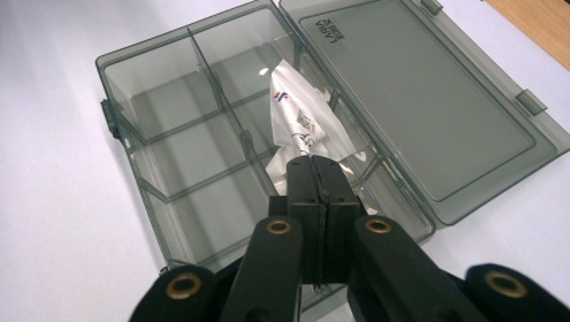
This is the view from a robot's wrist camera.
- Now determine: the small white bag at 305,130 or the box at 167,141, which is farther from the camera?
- The box
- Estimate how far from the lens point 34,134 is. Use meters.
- 0.212 m
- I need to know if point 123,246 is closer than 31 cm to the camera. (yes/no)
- Yes
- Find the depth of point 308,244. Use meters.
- 0.078 m
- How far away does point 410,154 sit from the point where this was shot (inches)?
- 8.2 in
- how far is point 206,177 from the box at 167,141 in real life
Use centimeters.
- 4.2 cm
